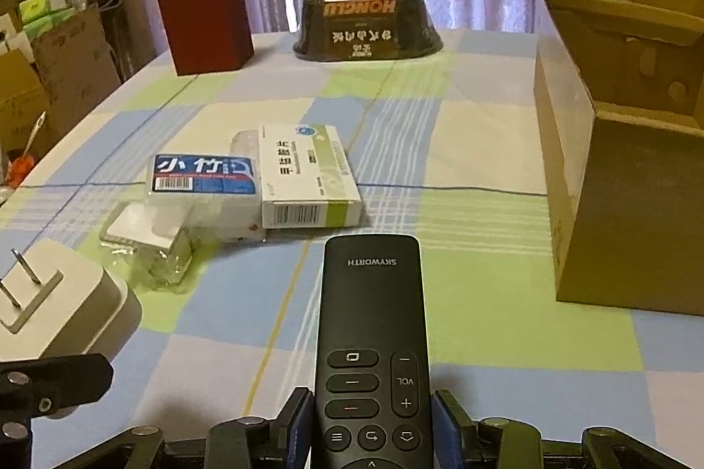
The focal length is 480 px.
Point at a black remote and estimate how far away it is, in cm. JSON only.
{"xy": [372, 457], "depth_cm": 12.9}
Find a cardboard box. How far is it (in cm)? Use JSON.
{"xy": [204, 15], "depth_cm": 55.6}
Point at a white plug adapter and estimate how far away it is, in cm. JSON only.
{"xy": [57, 303], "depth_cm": 15.0}
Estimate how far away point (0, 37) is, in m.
1.061
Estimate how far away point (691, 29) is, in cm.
38.5
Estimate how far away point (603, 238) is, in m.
0.247
